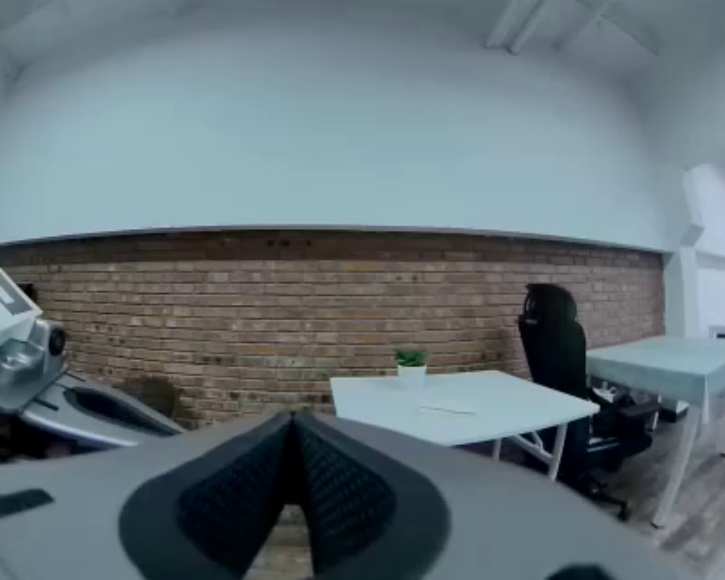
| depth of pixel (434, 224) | 1.3 meters |
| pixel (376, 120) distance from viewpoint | 1.3 meters |
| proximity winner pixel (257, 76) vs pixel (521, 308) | pixel (257, 76) |
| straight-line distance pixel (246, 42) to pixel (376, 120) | 0.9 meters |
